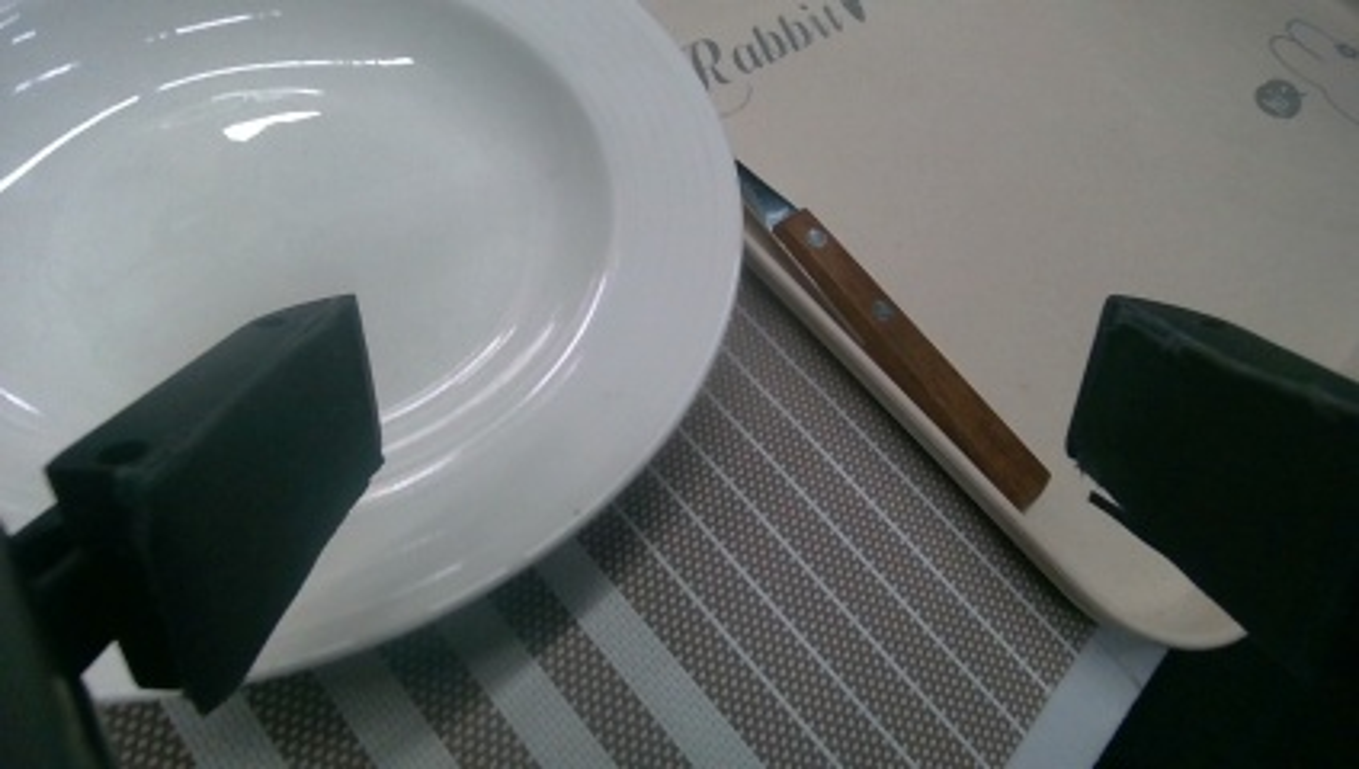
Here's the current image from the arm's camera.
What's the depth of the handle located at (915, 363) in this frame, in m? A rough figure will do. About 0.18 m from the camera.
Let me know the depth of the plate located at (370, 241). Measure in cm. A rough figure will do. That's 17 cm.
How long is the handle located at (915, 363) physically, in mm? Around 98 mm, longest side.
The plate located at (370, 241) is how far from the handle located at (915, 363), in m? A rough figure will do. Roughly 0.14 m in a straight line.
